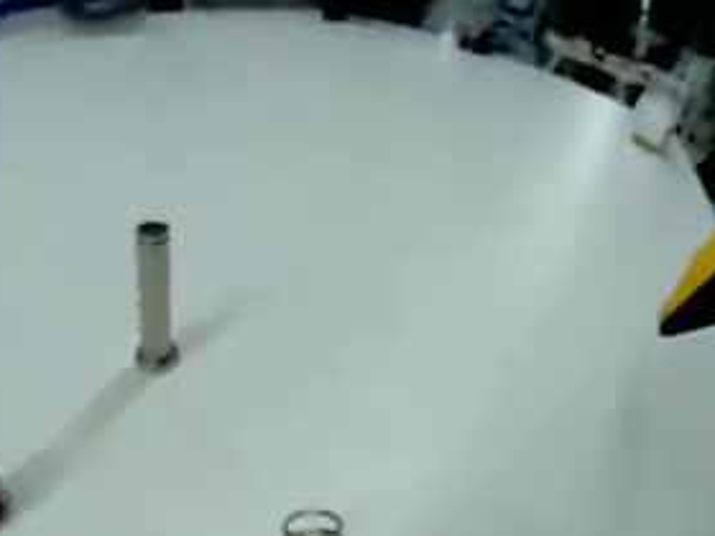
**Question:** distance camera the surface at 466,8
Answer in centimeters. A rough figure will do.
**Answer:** 210 cm.

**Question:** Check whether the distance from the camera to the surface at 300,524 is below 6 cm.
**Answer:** No.

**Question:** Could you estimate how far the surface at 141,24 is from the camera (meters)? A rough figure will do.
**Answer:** 0.87 m.

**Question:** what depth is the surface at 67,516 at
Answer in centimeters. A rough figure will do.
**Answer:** 13 cm.

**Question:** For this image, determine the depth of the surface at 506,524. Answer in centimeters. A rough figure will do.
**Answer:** 17 cm.

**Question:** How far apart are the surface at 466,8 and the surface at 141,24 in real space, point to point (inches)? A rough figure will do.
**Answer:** 64 in.

